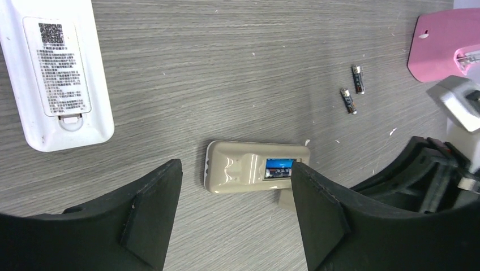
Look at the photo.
Along the tool axis, the bluish battery at column 274, row 163 sits beyond the tool tip by 60mm.
With respect to the fingers, the bluish battery at column 274, row 163 is located on the right.
